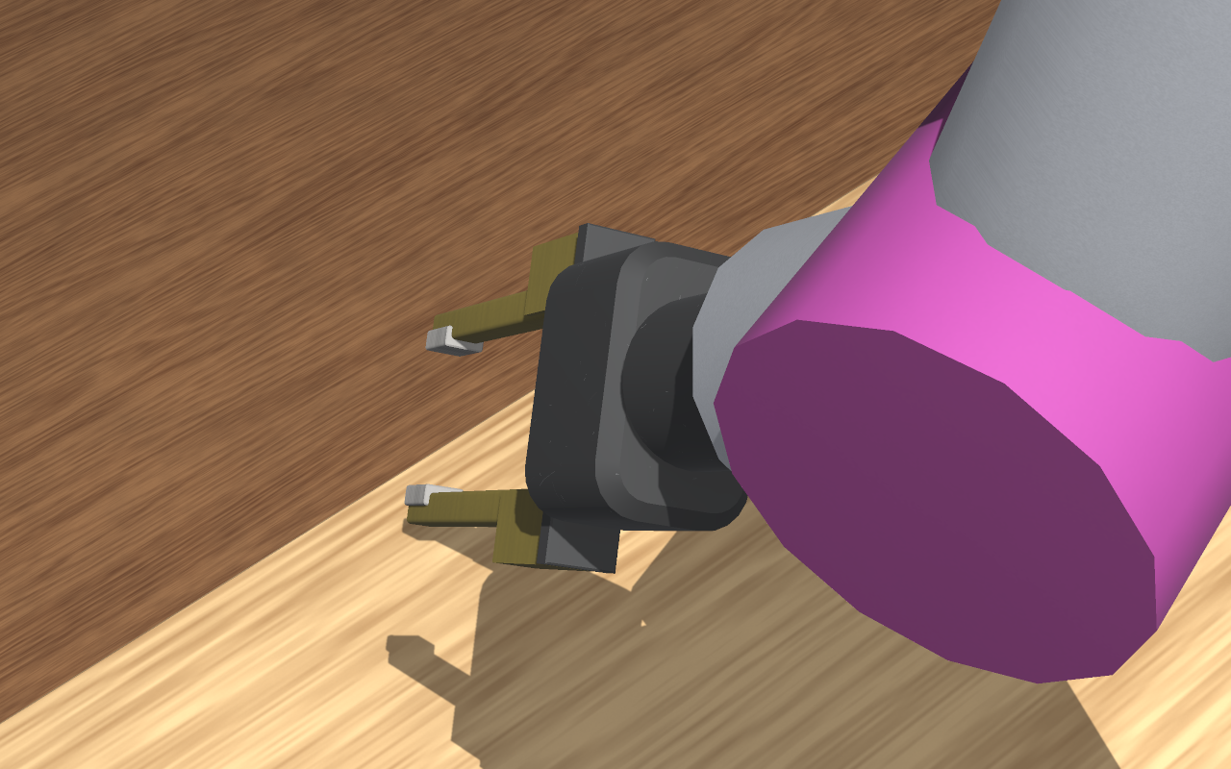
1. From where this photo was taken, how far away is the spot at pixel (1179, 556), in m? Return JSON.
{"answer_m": 0.276}
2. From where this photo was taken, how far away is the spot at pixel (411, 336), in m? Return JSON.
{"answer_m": 1.759}
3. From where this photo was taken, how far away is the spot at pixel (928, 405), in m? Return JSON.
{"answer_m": 0.273}
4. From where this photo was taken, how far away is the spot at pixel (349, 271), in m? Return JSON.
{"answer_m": 1.817}
